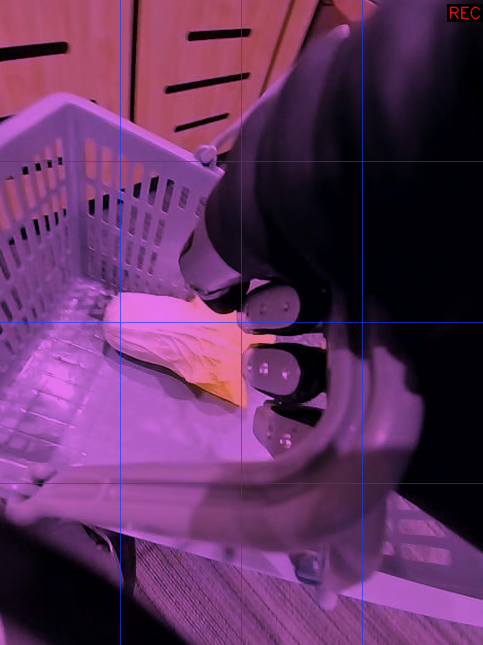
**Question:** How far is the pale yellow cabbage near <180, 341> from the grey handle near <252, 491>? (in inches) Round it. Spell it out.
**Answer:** ten inches

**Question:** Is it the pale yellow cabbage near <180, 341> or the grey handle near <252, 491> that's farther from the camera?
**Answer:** the pale yellow cabbage

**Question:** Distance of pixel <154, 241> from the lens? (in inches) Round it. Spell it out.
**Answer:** twelve inches

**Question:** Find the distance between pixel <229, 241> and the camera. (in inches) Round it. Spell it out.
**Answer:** three inches

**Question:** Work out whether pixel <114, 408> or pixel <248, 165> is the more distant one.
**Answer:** pixel <114, 408>

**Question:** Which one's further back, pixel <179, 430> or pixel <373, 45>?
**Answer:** pixel <179, 430>

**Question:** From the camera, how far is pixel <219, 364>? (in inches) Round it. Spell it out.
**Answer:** twelve inches

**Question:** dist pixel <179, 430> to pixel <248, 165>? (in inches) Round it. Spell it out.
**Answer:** eleven inches

